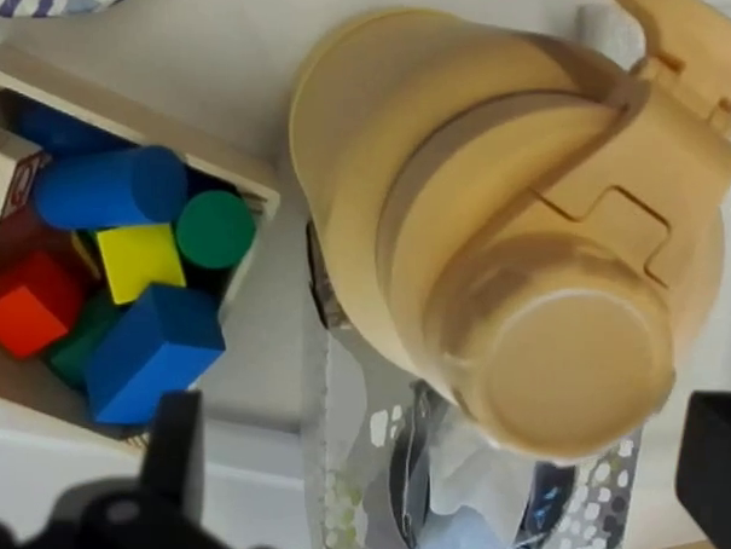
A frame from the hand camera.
- For my depth test, please say which of the lid @ (569, 368) and the tissue box @ (477, 538) is the farther object.
- the tissue box
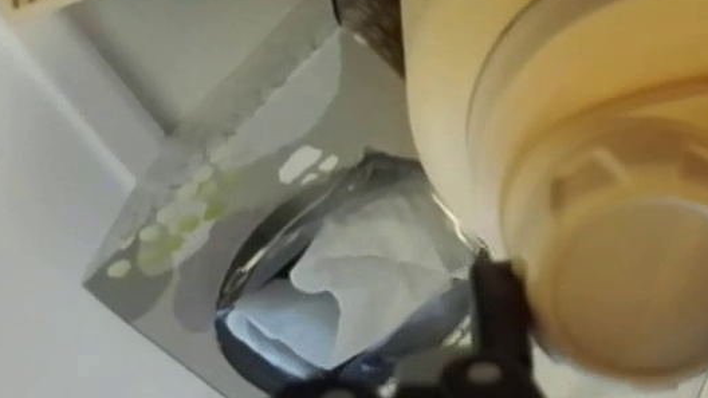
- For my depth test, please say which of the tissue box @ (227, 194) and the collar @ (657, 60) is the farther object.
- the tissue box
